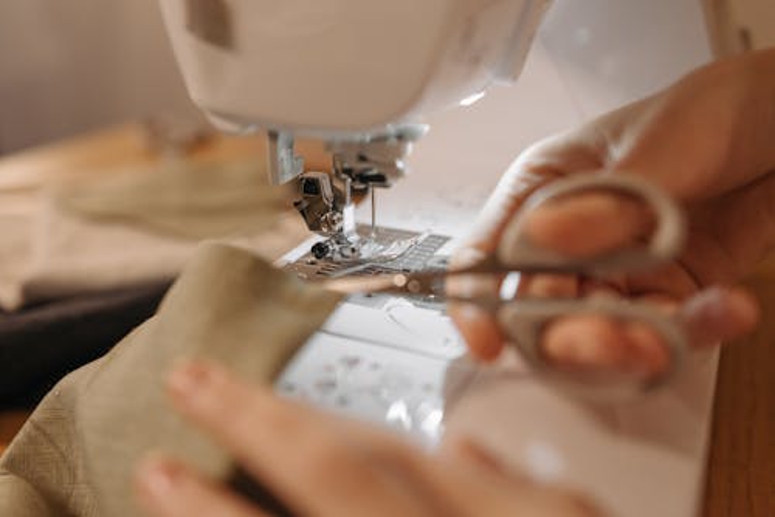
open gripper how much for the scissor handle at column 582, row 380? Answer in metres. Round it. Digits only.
0.03
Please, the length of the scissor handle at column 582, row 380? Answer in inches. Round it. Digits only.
2
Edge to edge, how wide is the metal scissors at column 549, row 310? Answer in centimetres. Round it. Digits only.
6
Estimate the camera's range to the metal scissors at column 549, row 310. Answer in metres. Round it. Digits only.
0.34
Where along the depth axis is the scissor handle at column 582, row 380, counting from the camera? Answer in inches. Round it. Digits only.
14
